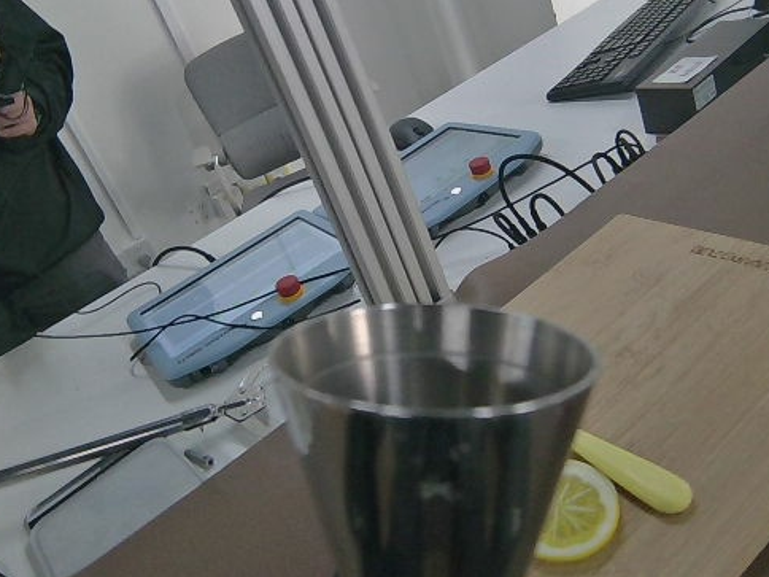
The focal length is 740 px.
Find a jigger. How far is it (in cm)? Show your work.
Location: (418, 498)
Endpoints: (293, 442), (569, 442)
Apparent size = 569 - 293 = 276 px
Actual size: about 8.2 cm
Depth = focal length * actual size / apparent size = 740 * 8.2 / 276 = 22.0 cm
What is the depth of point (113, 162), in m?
2.363
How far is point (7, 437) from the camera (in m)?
0.892
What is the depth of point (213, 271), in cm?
103.4
